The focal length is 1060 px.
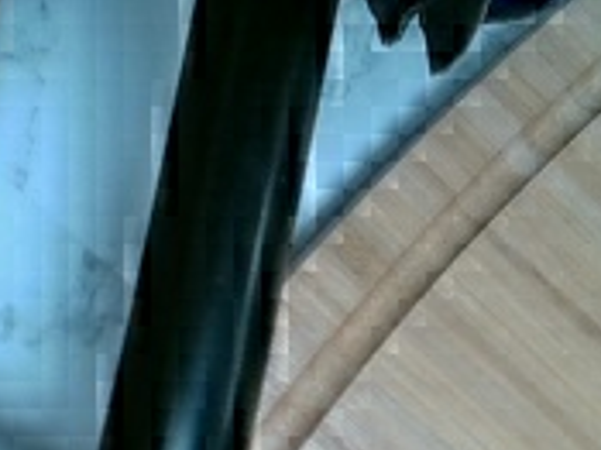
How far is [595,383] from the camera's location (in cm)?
23.2

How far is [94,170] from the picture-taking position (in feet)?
0.736

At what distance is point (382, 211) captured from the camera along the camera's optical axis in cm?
22.5

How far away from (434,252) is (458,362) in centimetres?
2.4

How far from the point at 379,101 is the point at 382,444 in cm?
7.6

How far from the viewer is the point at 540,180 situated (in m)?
0.236

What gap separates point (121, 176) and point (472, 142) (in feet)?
0.250

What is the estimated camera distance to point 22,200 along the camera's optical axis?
220 millimetres

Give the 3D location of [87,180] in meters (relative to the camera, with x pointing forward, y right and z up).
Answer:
(0.224, -0.045, 0.010)

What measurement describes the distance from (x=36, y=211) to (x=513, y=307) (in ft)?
0.338

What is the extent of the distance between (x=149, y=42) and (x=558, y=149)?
0.093 metres

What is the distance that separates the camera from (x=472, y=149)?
23.3 cm

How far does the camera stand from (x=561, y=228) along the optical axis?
0.770ft

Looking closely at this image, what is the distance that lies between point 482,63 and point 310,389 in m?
0.085

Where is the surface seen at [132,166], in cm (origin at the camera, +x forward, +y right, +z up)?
(22.7, -3.6, 1.3)

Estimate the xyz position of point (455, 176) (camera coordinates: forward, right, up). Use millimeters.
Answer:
(231, 33, 10)

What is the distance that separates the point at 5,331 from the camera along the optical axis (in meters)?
0.216

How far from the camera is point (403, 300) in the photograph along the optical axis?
0.227 metres
